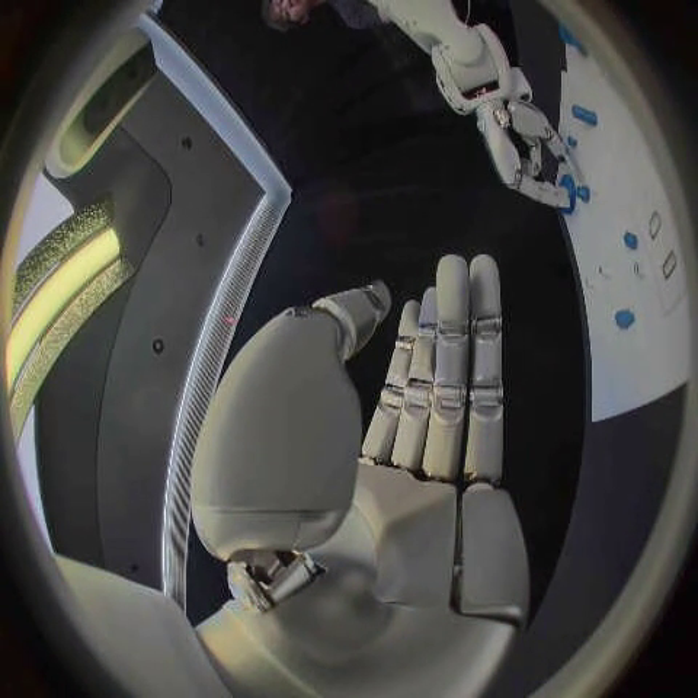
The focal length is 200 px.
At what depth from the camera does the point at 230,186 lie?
1.322 metres

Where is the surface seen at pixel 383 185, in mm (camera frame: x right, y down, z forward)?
(193, -799, 1025)

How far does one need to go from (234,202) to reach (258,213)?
24.5cm

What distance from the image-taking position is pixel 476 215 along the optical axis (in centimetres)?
65.3

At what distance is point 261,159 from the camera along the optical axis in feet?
5.321

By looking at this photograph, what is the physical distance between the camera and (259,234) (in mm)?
1511

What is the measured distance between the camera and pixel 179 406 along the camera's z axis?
932 millimetres

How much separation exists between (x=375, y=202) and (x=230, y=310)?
1126 millimetres

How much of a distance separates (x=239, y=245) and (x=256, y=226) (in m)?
0.241

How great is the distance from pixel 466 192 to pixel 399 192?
367 mm

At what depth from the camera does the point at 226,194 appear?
1.285 metres

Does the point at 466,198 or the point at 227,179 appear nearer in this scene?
the point at 466,198

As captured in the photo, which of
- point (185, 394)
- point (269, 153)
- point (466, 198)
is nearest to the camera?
point (466, 198)

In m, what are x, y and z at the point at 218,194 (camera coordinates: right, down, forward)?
(-1.103, -1.043, 1.225)

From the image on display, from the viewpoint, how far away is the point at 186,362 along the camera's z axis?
101.1 cm

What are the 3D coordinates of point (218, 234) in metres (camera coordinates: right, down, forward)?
(-1.040, -0.726, 1.242)

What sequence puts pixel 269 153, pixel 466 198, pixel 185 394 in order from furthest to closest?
pixel 269 153, pixel 185 394, pixel 466 198

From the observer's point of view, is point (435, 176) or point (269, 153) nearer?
point (435, 176)

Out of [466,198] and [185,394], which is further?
[185,394]

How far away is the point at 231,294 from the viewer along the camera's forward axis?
1.267 m

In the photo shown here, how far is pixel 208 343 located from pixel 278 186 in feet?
5.117

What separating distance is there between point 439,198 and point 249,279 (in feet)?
4.474

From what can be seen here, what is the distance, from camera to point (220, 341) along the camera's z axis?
1.165 meters
